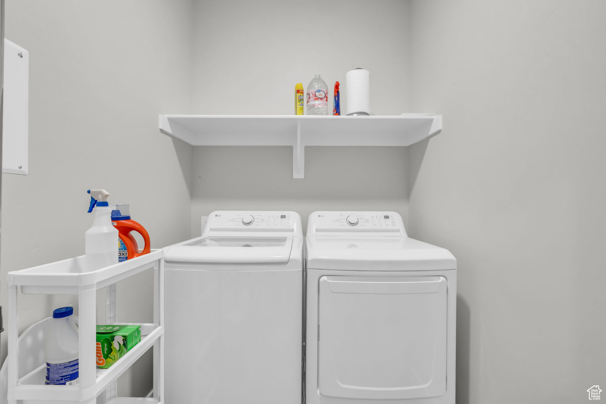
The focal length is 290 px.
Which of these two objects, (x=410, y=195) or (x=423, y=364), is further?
(x=410, y=195)

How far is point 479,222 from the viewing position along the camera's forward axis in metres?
1.19

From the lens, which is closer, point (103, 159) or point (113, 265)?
point (113, 265)

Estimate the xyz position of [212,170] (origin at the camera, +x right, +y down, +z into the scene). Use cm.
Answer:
(-59, -21, 192)

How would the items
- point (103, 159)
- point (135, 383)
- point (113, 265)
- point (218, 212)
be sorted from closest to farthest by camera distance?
point (113, 265), point (103, 159), point (135, 383), point (218, 212)

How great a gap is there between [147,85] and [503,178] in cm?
153

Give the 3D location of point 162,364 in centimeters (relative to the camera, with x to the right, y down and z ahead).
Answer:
(-46, 53, 97)

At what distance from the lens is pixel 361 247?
4.18 ft

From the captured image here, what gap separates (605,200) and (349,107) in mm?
1162

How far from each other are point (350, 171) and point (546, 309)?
1225 mm

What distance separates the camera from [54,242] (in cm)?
87

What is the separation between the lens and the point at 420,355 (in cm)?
109

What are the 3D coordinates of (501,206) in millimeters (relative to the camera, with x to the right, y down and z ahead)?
(718, 16, 1065)

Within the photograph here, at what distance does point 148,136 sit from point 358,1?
1536 millimetres

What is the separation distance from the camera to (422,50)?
1703 mm

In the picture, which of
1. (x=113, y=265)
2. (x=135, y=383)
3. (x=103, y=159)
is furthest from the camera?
(x=135, y=383)

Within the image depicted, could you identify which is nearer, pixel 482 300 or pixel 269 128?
pixel 482 300

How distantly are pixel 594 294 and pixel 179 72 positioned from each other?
1.98 meters

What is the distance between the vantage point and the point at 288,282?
1.09m

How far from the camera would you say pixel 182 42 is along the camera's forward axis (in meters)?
1.71

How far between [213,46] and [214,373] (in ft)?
6.01

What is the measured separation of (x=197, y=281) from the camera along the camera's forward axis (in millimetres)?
1092

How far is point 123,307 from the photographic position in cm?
118
